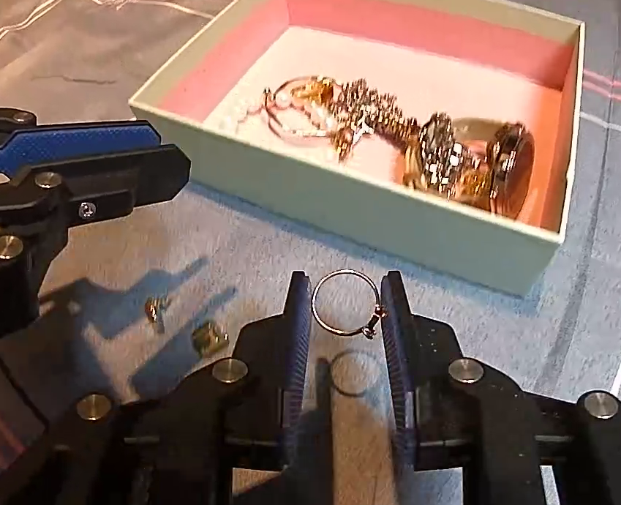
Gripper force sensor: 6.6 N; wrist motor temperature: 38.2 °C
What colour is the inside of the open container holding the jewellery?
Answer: Pink
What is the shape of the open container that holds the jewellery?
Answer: Rectangular
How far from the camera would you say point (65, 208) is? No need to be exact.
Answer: 10 cm
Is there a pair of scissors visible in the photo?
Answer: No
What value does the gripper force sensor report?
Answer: 6.6 N
